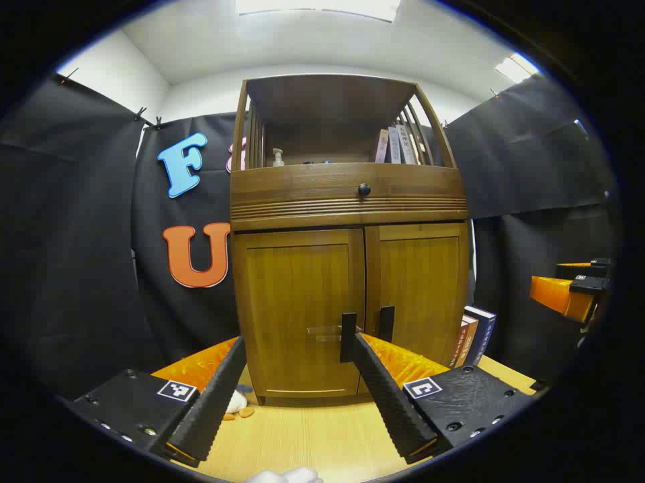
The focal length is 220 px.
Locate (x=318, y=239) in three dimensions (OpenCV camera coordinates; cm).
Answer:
(-0.7, -0.5, 42.2)

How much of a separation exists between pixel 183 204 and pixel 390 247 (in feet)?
2.72

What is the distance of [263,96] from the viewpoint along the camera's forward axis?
55.0cm

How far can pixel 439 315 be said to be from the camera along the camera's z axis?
43.7 cm

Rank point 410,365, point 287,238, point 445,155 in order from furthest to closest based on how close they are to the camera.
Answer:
1. point 445,155
2. point 287,238
3. point 410,365

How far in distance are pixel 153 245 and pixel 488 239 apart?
1.49 meters

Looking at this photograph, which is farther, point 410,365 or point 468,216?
point 468,216

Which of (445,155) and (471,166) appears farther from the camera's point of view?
(471,166)

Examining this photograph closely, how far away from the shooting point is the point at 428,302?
0.44m

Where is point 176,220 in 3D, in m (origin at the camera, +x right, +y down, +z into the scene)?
(-0.617, -0.106, 0.757)

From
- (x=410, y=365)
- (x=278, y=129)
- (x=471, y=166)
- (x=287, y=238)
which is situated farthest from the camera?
(x=471, y=166)

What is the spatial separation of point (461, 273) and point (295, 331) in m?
0.41

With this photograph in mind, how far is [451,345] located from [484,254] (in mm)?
589

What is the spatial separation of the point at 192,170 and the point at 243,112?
0.48 metres

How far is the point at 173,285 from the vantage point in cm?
74.5

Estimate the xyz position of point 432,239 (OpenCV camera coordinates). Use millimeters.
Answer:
(248, -7, 440)

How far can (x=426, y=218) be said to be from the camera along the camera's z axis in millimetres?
431

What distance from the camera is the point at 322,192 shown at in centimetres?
42.3

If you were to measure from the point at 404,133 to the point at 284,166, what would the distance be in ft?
1.71

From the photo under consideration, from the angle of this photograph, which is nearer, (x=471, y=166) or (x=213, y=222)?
(x=213, y=222)

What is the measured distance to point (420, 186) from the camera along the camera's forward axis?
17.11 inches

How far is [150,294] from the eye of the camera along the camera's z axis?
704mm

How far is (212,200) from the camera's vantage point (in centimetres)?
80.2
